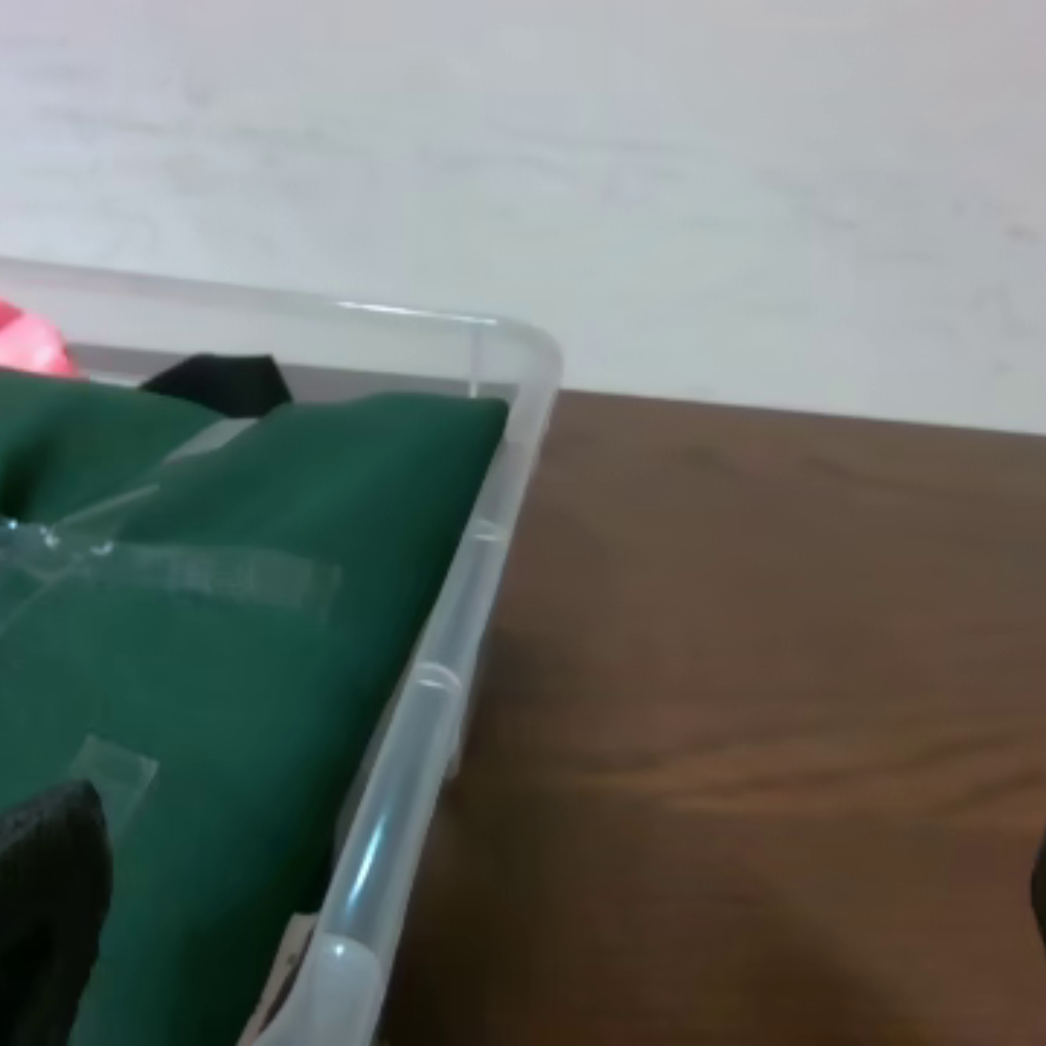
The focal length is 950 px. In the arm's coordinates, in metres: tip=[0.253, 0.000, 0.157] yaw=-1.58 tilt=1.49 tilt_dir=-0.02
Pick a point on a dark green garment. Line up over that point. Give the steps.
Dark green garment: at (225, 681)
Going straight down, the gripper lands: below the image
Error right in the image ≈ -0.060 m
Error up in the image ≈ 0.065 m
Image right, in the arm's axes = (cos(yaw), sin(yaw)) = (cos(-1.58), sin(-1.58)) = (-0.009, -1.000)
Image up, in the arm's axes = (-sin(yaw), cos(yaw)) = (1.000, -0.009)
Move = error right × image right + error up × image up = -0.060 × (-0.009, -1.000) + 0.065 × (1.000, -0.009) = (0.066, 0.059) m
New position = tip + move = (0.253, 0.000) + (0.066, 0.059) = (0.319, 0.059) m
Distance to move = √(0.066² + 0.059²) = 0.089 m
Already lined up (within 0.02 m)? 0.089 ≥ 0.02, so no
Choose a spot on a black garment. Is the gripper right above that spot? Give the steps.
Black garment: at (233, 387)
Going straight down, the gripper lands: below the image
Error right in the image ≈ -0.115 m
Error up in the image ≈ 0.242 m
Image right, in the arm's axes = (cos(yaw), sin(yaw)) = (cos(-1.58), sin(-1.58)) = (-0.009, -1.000)
Image up, in the arm's axes = (-sin(yaw), cos(yaw)) = (1.000, -0.009)
Move = error right × image right + error up × image up = -0.115 × (-0.009, -1.000) + 0.242 × (1.000, -0.009) = (0.243, 0.113) m
New position = tip + move = (0.253, 0.000) + (0.243, 0.113) = (0.496, 0.113) m
Distance to move = √(0.243² + 0.113²) = 0.268 m
Lined up (within 0.02 m)? 0.268 ≥ 0.02, so no
